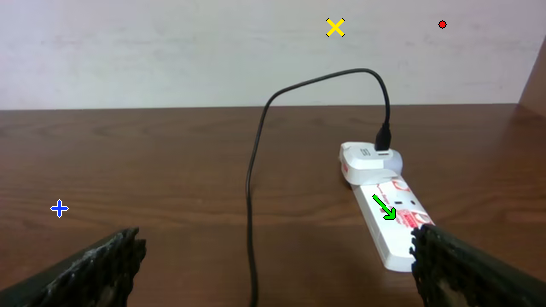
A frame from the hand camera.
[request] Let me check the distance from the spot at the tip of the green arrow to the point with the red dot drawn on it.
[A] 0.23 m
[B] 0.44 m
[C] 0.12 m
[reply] B
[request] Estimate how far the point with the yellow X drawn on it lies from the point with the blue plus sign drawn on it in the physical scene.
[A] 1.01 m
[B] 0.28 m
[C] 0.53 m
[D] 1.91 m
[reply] C
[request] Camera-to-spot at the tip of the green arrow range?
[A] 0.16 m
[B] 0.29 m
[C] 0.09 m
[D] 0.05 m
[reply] B
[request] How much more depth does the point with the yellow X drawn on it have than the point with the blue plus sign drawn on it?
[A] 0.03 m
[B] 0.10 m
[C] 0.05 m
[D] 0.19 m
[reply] D
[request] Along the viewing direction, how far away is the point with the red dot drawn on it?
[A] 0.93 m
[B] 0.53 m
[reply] B
